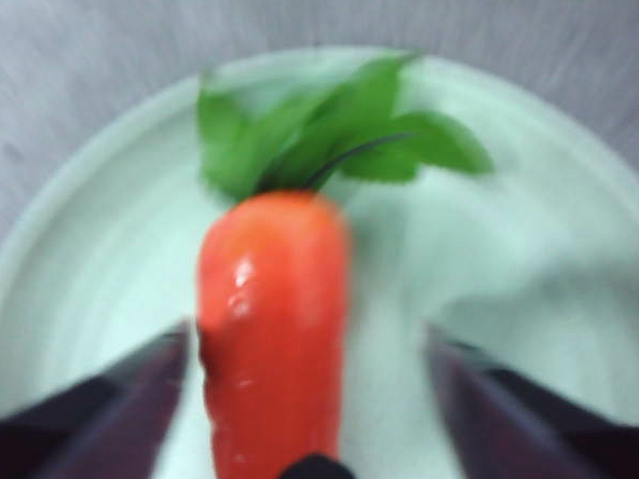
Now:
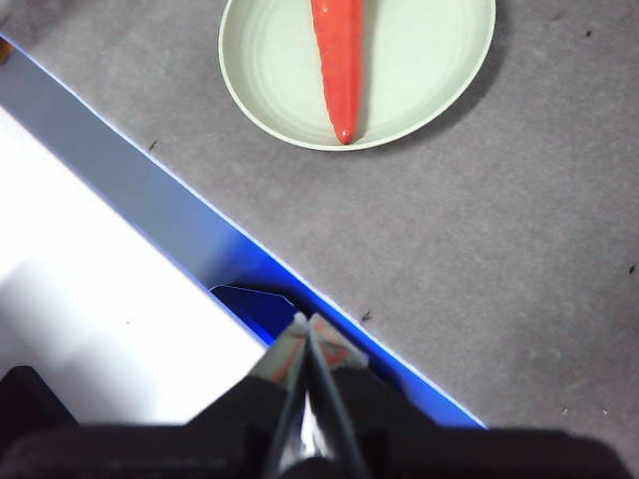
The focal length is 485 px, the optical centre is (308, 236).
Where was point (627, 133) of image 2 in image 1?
out of view
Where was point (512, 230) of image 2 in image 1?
out of view
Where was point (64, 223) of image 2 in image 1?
out of view
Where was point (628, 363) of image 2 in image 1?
out of view
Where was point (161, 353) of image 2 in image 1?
out of view
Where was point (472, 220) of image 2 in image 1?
out of view
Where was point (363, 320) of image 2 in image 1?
out of view
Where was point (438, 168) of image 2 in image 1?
out of view
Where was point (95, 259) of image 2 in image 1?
out of view
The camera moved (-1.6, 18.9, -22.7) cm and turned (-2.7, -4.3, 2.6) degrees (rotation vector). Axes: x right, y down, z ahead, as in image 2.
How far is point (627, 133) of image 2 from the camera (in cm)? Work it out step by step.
Match in image 1: out of view, so can't triangulate
Depth ≈ 31.3 cm
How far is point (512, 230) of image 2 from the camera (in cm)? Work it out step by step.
Match in image 1: out of view, so can't triangulate
Depth ≈ 31.5 cm
